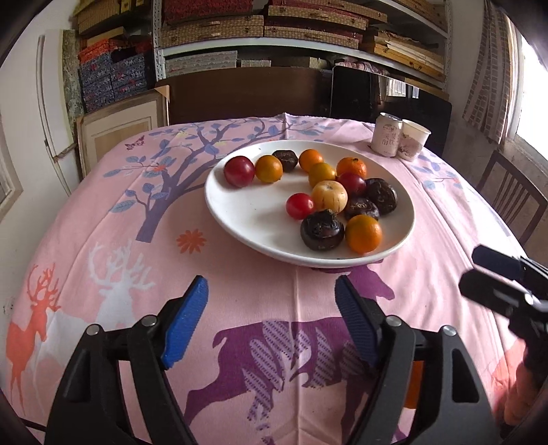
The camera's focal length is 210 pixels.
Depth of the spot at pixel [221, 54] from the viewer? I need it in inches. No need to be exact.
32 in.

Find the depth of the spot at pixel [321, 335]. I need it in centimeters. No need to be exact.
15 cm.

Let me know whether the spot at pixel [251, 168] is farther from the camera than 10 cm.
Yes.

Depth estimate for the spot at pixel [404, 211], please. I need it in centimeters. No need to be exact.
22 cm.

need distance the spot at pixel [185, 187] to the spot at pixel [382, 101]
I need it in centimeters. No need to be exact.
119 cm.

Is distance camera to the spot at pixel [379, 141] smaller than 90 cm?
Yes.

